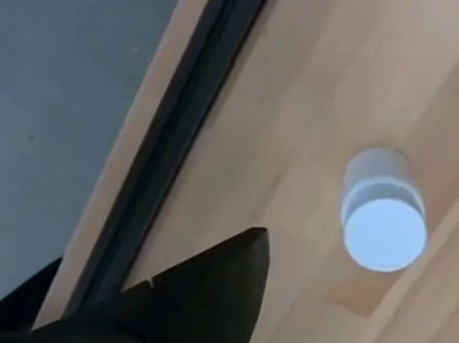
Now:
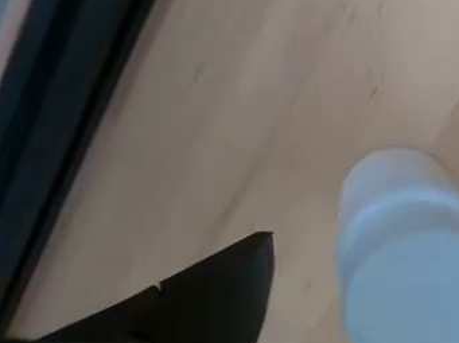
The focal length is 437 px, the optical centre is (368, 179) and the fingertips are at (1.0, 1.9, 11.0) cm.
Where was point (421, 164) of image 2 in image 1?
[392, 158]
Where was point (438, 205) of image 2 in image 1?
[393, 186]
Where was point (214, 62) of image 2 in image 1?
[272, 94]
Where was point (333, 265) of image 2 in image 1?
[339, 215]
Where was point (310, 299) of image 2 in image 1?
[324, 237]
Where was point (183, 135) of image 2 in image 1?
[250, 138]
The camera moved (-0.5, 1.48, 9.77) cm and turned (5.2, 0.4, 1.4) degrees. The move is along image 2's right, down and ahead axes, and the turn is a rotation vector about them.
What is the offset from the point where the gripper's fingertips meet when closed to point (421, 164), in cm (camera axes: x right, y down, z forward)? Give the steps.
Match in image 1: (392, 158)
Lens distortion: small
Corrected for the turn = (392, 158) rotated by (-5.2, -0.4, -1.4) degrees = (389, 197)
Shift in y = 197 - 164 = 33 px
Pixels from centre = 197 - 179 = 18 px
Depth = (focal length × move down - pixels from centre × move ahead) / shift = (437 × 1.48 - 18 × 9.77) / 33 = (646.76 - 175.86) / 33 = 470.9 / 33 = 14.3 cm
Right of the camera = (x - centre x) × depth / focal length = (421 - 368) × 14.3 / 437 = 1.7 cm
Down from the camera = (y - centre y) × depth / focal length = (164 - 179) × 14.3 / 437 = -0.5 cm
Offset = (right, down, depth) - fingertips = (1.7, -0.5, 14.3) - (1.0, 1.9, 11.0) = (0.7, -2.4, 3.3) cm
Between the fingers? no
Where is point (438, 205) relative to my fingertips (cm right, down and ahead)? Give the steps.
Match in image 1: (393, 186)
Lens distortion: small
Corrected for the turn = (393, 186) rotated by (-5.2, -0.4, -1.4) degrees = (391, 225)
Shift in x = 391 - 438 = -47 px
Pixels from centre = 391 - 368 = 23 px
Depth = (focal length × move right - pixels from centre × move ahead) / shift = (437 × (-0.5) - 23 × 9.77) / (-47) = (-218.5 - 224.71) / (-47) = -443.21 / (-47) = 9.4 cm
Right of the camera = (x - centre x) × depth / focal length = (438 - 368) × 9.4 / 437 = 1.5 cm
Down from the camera = (y - centre y) × depth / focal length = (205 - 179) × 9.4 / 437 = 0.6 cm
Offset = (right, down, depth) - fingertips = (1.5, 0.6, 9.4) - (1.0, 1.9, 11.0) = (0.5, -1.3, -1.6) cm
Between the fingers? maybe
